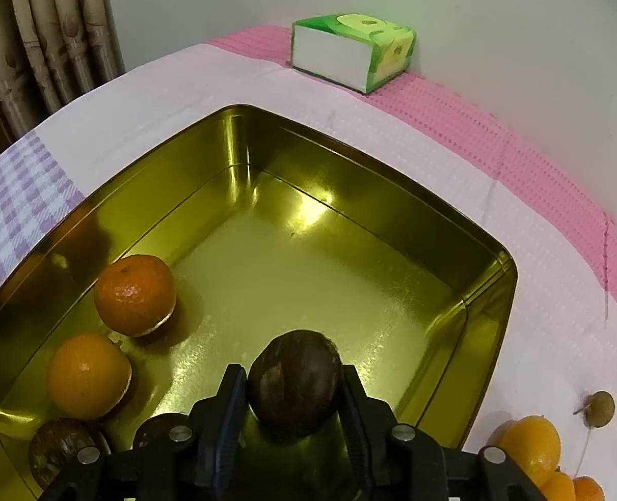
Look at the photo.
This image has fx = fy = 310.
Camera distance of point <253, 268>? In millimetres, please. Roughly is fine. 160
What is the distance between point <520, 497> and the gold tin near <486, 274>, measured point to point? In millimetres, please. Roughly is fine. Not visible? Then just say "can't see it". 112
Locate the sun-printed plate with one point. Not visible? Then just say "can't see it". can't see it
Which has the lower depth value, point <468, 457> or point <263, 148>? point <468, 457>
